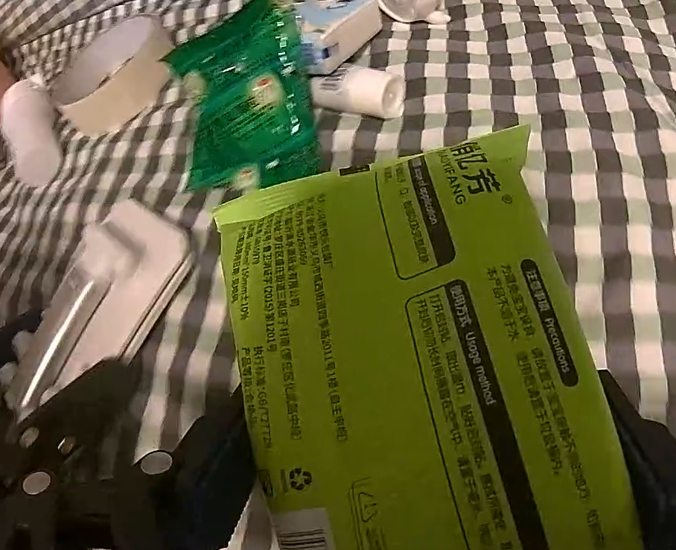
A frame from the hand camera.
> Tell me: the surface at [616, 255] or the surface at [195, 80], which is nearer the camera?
The surface at [616, 255]
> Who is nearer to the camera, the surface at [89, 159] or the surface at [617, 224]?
The surface at [617, 224]
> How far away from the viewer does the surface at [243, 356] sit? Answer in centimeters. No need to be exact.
11 cm
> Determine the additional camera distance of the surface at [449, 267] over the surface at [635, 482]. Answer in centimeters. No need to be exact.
4 cm
